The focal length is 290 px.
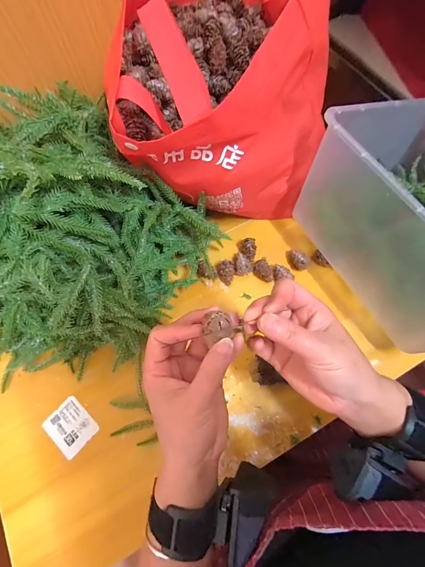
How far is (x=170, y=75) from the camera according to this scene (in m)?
0.232

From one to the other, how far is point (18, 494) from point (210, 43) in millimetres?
594

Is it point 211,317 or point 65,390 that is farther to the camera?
point 65,390

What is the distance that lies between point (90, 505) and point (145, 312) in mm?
230

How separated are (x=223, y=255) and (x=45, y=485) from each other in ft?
1.215

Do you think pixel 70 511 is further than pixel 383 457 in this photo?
Yes

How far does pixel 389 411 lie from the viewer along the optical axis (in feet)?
0.726

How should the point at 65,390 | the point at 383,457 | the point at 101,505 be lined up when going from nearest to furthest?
the point at 383,457 < the point at 101,505 < the point at 65,390

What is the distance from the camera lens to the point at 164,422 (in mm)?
216

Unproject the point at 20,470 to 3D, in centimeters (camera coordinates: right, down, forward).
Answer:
(-23.3, 22.6, 34.9)

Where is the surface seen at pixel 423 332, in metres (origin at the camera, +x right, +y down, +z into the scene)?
(0.280, 0.065, 0.383)

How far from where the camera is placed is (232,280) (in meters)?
0.426

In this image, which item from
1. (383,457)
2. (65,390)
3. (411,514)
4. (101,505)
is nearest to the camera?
(411,514)

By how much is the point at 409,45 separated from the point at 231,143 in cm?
50.7

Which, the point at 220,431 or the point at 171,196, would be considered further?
the point at 171,196

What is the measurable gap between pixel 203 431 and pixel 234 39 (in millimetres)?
446

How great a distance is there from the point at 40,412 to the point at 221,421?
0.886 ft

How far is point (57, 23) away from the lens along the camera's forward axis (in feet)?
1.337

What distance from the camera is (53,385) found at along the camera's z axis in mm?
384

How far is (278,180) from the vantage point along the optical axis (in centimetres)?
38.4

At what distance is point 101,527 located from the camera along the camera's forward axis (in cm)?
32.0

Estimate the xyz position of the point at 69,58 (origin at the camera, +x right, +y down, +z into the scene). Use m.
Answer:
(-0.221, -0.346, 0.444)

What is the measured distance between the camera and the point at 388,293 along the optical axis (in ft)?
1.325
